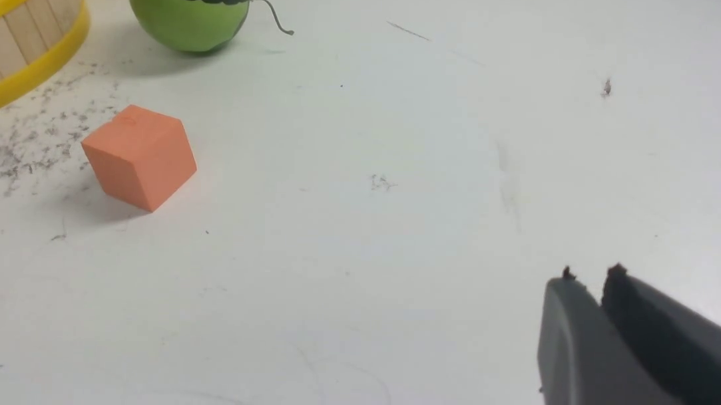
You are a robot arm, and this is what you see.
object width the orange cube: 0.05 m
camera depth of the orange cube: 0.29 m
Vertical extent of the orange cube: 0.04 m
